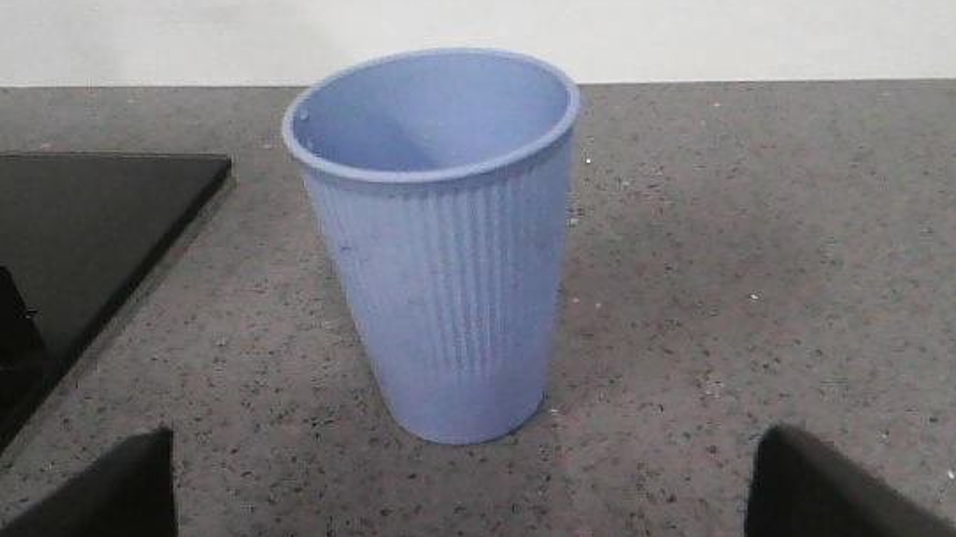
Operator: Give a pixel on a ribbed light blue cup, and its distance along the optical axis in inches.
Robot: 440,242, 8.5 inches
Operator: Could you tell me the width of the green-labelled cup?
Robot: No green-labelled cup in view
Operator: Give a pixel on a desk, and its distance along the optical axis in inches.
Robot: 750,295, 12.9 inches
